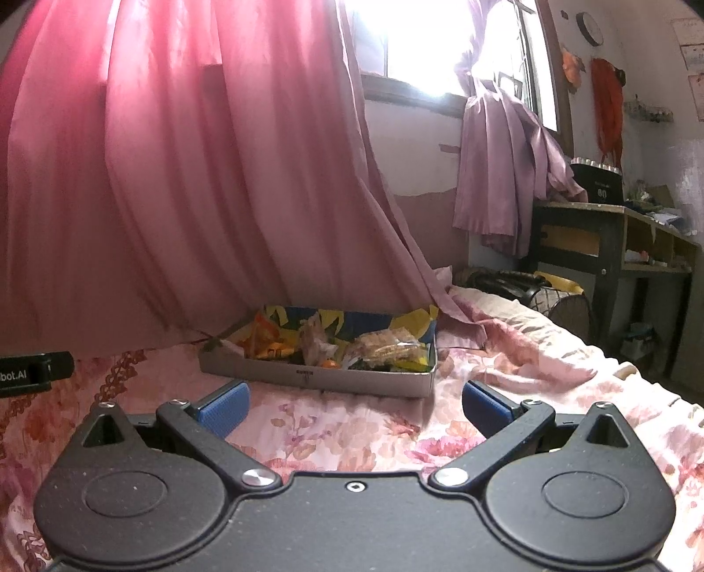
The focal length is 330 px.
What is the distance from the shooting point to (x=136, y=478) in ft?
0.156

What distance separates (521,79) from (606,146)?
0.519 metres

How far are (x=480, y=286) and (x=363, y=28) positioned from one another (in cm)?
80.0

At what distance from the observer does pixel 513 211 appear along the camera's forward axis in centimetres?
79.0

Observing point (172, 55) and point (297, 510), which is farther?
point (172, 55)

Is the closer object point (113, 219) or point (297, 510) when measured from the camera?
point (297, 510)

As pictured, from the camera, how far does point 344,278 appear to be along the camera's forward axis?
0.683 meters

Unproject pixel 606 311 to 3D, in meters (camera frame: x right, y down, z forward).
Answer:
(0.630, 0.020, 0.654)

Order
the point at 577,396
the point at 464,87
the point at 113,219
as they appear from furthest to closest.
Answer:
the point at 464,87
the point at 113,219
the point at 577,396

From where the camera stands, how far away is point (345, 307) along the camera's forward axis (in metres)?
0.696

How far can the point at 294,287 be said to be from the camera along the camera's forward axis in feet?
2.220

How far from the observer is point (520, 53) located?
90.1 cm

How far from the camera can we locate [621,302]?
1.314 m

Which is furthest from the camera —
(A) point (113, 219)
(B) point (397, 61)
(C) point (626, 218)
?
(B) point (397, 61)

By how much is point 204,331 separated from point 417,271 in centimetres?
43.7

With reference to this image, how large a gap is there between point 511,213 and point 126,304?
954 mm

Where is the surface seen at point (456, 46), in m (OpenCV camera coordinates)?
(0.330, -0.843, 0.801)

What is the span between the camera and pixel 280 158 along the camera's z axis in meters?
0.574

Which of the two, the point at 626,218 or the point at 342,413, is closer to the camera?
the point at 342,413

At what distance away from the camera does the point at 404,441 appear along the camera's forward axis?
1.114 ft

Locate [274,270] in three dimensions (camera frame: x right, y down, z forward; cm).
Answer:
(-17.0, -6.8, 67.4)

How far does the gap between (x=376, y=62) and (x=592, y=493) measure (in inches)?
39.20

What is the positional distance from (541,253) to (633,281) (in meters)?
1.067
